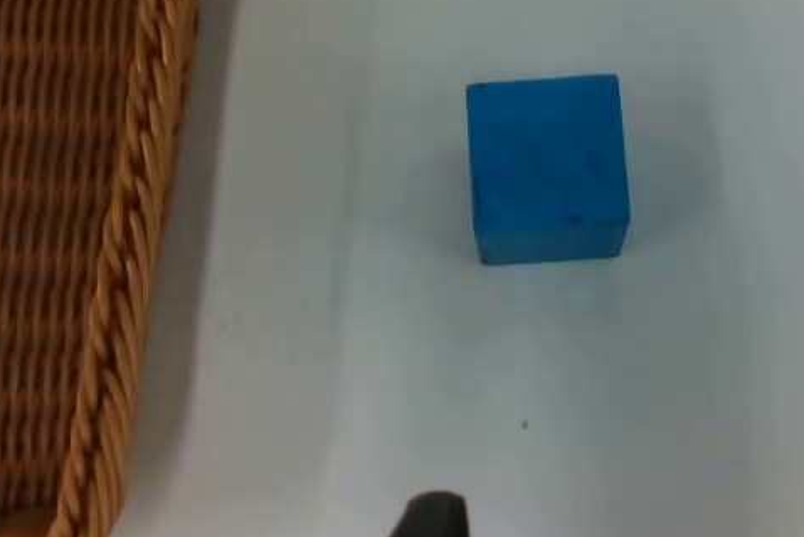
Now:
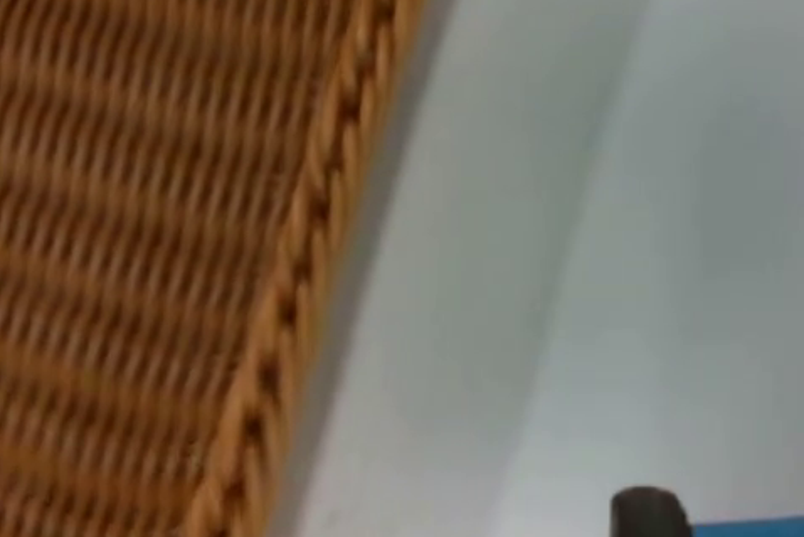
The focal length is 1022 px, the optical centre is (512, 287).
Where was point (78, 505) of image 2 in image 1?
[1, 346]
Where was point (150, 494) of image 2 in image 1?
[58, 328]
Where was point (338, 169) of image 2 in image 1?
[159, 24]
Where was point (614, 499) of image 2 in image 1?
on the gripper
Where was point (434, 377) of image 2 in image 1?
[274, 215]
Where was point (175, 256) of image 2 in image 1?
[55, 152]
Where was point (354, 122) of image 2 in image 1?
out of view
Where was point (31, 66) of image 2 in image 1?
out of view
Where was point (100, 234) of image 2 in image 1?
out of view
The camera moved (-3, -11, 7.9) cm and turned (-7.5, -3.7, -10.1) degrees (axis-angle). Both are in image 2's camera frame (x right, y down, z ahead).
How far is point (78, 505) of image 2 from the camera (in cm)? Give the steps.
Same point in image 1: (1, 346)
Lens distortion: small
Corrected for the turn = (1, 346) rotated by (7.5, 3.7, 10.1) degrees = (87, 130)
Shift in y = 130 - 505 = -375 px
Pixels from centre = 130 - 287 = -157 px
Depth = (focal length * move down - pixels from centre * move ahead) / shift = (1022 * (-11) - (-157) * 7.9) / (-375) = (-11242 - (-1240.3)) / (-375) = -10001.7 / (-375) = 26.7 cm
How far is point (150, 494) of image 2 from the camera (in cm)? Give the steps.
Same point in image 1: (58, 328)
Lens distortion: small
Corrected for the turn = (58, 328) rotated by (7.5, 3.7, 10.1) degrees = (143, 122)
Shift in y = 122 - 494 = -372 px
Pixels from centre = 122 - 287 = -165 px
Depth = (focal length * move down - pixels from centre * move ahead) / shift = (1022 * (-11) - (-165) * 7.9) / (-372) = (-11242 - (-1303.5)) / (-372) = -9938.5 / (-372) = 26.7 cm
